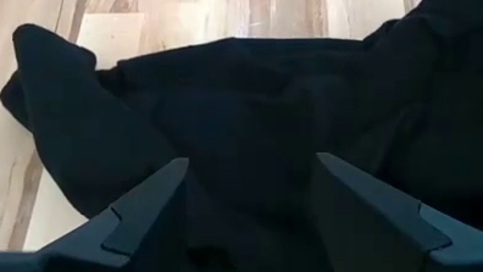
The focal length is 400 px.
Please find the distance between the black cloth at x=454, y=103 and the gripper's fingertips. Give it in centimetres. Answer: Around 11.8 centimeters
